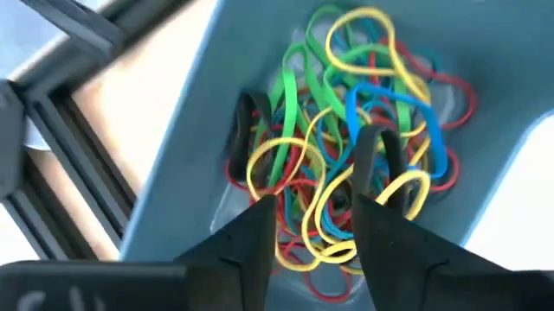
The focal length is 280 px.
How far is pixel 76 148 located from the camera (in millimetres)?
182

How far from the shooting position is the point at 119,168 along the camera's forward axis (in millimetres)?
201

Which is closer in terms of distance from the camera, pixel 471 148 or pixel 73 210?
pixel 471 148

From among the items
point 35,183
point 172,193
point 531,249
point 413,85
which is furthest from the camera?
point 35,183

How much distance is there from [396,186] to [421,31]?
89 millimetres

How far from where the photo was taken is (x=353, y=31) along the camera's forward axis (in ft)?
0.55

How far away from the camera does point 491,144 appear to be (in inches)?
5.45

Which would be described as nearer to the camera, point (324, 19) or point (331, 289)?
point (324, 19)

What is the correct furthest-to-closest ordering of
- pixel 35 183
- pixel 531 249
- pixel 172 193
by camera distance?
pixel 35 183
pixel 531 249
pixel 172 193

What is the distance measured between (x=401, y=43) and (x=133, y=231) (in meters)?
0.17

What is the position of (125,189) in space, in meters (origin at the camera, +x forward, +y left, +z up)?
(0.195, 0.108, -0.022)

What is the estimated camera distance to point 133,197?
0.20 m

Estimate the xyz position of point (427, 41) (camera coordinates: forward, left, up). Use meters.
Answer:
(0.155, -0.082, 0.066)

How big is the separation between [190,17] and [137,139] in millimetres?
91

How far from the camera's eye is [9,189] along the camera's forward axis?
7.31 inches

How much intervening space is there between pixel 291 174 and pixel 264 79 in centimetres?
6.1

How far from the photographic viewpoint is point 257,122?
0.548 ft

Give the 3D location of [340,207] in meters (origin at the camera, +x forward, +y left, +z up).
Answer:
(0.151, -0.033, -0.027)

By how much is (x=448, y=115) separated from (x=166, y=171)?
6.41 inches

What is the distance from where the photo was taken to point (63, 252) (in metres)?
0.19

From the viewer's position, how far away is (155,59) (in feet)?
0.62

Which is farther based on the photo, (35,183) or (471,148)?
(35,183)

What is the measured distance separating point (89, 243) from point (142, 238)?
120mm
